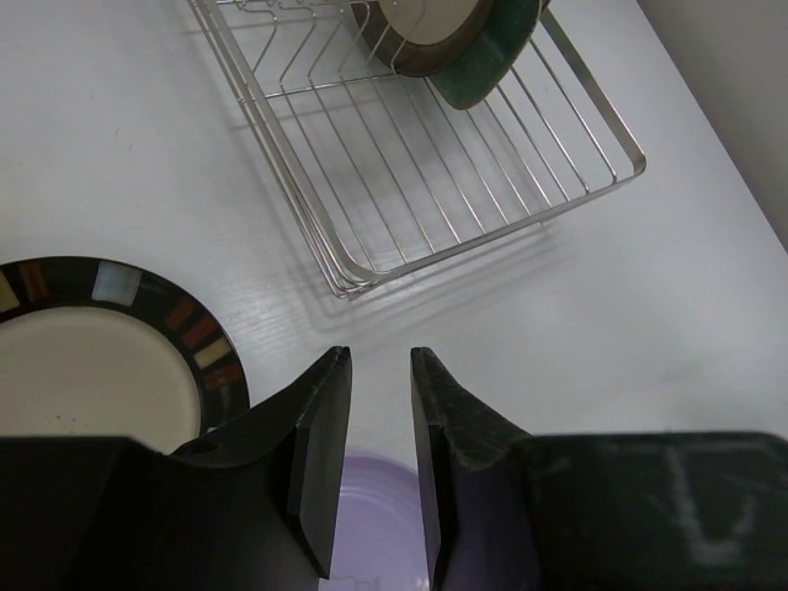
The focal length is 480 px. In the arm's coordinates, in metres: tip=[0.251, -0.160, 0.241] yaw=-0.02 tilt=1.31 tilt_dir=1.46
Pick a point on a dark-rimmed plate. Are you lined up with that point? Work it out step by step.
Dark-rimmed plate: at (105, 341)
Going straight down, the gripper lands at: (288, 443)
Offset right in the picture ≈ -0.130 m
Offset up in the picture ≈ 0.060 m
Picture right, in the arm's axes = (cos(yaw), sin(yaw)) = (cos(-0.02), sin(-0.02)) = (1.000, -0.020)
Picture up, in the arm's axes = (-sin(yaw), cos(yaw)) = (0.020, 1.000)
Move = offset right * picture right + offset up * picture up = -0.130 * (1.000, -0.020) + 0.060 * (0.020, 1.000) = (-0.129, 0.063) m
Goal = tip + move = (0.251, -0.160) + (-0.129, 0.063) = (0.122, -0.097) m
Distance to move = sqrt((-0.129)^2 + 0.063^2) = 0.144 m
Lined up (within 0.02 m)? 0.144 >= 0.02, so no
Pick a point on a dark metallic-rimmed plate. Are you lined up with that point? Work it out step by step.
Dark metallic-rimmed plate: at (42, 286)
Going straight down, the gripper lands at: (288, 443)
Offset right in the picture ≈ -0.171 m
Offset up in the picture ≈ 0.092 m
Picture right, in the arm's axes = (cos(yaw), sin(yaw)) = (cos(-0.02), sin(-0.02)) = (1.000, -0.020)
Picture up, in the arm's axes = (-sin(yaw), cos(yaw)) = (0.020, 1.000)
Move = offset right * picture right + offset up * picture up = -0.171 * (1.000, -0.020) + 0.092 * (0.020, 1.000) = (-0.169, 0.095) m
Goal = tip + move = (0.251, -0.160) + (-0.169, 0.095) = (0.082, -0.065) m
Distance to move = sqrt((-0.169)^2 + 0.095^2) = 0.194 m
Lined up (within 0.02 m)? 0.194 >= 0.02, so no
